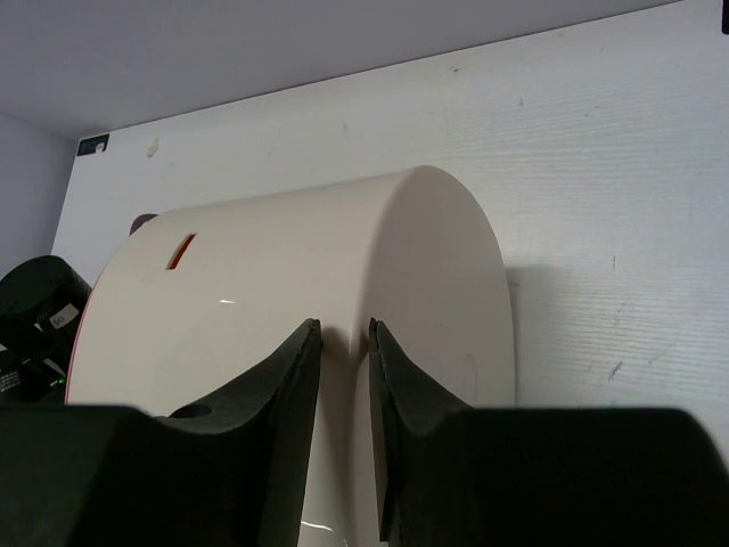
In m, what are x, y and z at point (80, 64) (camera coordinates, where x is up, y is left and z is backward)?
(0.286, 0.377, -0.583)

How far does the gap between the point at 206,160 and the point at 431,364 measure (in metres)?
0.531

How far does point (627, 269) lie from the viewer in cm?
32.2

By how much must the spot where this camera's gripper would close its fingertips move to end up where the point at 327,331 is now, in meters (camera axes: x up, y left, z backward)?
(-0.001, 0.006, -0.003)

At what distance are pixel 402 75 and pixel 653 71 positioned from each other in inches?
9.00

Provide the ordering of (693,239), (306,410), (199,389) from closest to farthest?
1. (306,410)
2. (199,389)
3. (693,239)

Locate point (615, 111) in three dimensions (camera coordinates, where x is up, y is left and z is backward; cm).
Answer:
(13.3, -19.7, -34.7)

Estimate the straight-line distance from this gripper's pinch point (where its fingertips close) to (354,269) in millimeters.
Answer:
22

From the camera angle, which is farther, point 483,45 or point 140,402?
point 483,45

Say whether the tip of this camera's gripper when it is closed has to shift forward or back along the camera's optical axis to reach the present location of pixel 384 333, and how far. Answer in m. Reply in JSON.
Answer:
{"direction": "back", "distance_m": 0.020}

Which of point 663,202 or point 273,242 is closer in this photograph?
point 273,242

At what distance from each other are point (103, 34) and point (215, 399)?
0.596 metres

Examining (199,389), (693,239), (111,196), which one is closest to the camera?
(199,389)

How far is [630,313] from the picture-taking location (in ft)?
1.033

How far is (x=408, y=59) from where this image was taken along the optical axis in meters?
0.467

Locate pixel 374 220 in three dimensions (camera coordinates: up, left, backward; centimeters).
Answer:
(2.2, -0.3, -16.5)

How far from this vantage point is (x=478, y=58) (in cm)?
42.1

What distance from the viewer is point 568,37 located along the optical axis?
0.379m

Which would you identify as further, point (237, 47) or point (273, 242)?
point (237, 47)

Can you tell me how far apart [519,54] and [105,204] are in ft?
2.244

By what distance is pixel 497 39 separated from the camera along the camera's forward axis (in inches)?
16.40

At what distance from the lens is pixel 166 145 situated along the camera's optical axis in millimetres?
684

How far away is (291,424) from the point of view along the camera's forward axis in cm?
9.8

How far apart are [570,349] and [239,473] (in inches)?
12.64

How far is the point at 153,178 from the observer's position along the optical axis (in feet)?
2.252

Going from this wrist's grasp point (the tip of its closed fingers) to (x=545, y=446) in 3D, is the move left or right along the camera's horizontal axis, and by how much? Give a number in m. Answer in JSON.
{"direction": "right", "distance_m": 0.019}

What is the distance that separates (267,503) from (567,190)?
1.144 ft
